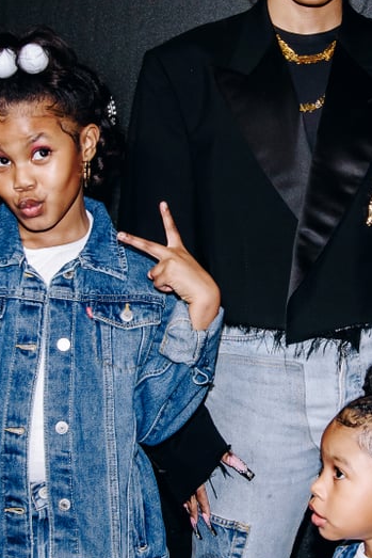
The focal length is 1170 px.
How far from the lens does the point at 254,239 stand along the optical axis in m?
2.08

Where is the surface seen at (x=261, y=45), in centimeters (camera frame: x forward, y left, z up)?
(210, -14, 42)

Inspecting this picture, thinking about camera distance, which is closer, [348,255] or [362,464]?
[362,464]

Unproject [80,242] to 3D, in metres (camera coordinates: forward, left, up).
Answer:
(2.01, 0.18, 0.06)

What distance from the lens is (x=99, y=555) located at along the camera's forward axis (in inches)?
75.5

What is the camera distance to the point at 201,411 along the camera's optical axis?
206 cm

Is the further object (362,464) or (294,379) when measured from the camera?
(294,379)

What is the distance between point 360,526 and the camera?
5.70ft

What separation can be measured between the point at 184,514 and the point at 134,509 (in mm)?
639

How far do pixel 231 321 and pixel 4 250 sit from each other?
1.41 ft

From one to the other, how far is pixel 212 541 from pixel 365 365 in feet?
1.39

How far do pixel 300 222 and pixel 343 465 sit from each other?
488 millimetres

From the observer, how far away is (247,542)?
208cm

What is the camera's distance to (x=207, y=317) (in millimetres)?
1938

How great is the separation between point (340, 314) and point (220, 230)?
27 cm

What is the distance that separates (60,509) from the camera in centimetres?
191

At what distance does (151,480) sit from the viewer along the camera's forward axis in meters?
2.01

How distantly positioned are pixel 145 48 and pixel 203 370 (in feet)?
2.98

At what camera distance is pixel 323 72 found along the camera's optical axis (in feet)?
6.88

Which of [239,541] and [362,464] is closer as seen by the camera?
[362,464]

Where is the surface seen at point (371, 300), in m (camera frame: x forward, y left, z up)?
(2.05, -0.33, -0.04)
